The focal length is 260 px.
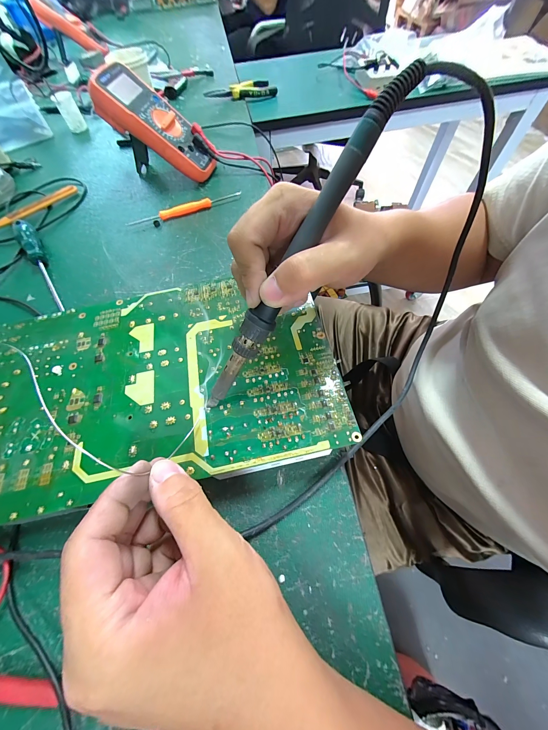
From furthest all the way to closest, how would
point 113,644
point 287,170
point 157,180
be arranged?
point 287,170 → point 157,180 → point 113,644

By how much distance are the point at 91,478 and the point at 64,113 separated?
72.7 centimetres

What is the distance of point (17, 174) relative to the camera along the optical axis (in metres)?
0.474

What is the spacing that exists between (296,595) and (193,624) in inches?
4.47

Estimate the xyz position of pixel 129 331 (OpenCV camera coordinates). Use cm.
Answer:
(-14.4, -3.4, 26.1)

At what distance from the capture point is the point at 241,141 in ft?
1.650

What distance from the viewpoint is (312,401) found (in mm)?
215

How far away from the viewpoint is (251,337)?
0.181m

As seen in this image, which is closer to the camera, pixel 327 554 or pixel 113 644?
pixel 113 644

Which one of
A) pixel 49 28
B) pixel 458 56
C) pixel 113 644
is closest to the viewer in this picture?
pixel 113 644

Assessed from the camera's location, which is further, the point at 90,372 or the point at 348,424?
the point at 90,372

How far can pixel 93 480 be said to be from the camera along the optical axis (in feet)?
0.644

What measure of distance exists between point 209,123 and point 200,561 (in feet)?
2.329

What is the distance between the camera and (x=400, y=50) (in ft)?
2.102

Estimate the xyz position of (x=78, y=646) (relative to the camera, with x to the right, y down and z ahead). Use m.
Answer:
(-0.069, 0.099, 0.092)

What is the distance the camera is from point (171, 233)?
1.242 ft

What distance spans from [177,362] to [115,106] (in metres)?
0.391

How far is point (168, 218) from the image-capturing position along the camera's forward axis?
1.281 feet

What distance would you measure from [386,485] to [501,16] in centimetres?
92.2

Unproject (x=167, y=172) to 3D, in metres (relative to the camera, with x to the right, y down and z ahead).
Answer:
(-0.185, -0.334, 0.452)

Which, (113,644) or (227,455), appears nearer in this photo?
(113,644)

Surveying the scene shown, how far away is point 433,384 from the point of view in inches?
12.99

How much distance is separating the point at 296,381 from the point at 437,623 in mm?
1000
